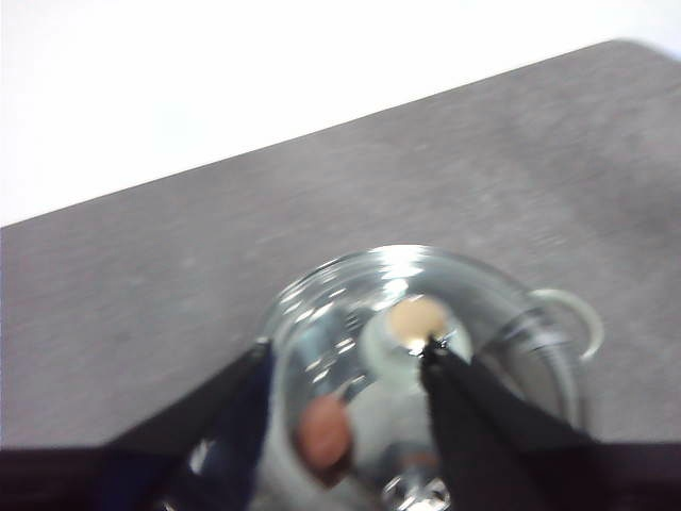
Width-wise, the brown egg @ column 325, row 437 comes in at 0.040 m.
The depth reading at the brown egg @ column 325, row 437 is 0.349 m.
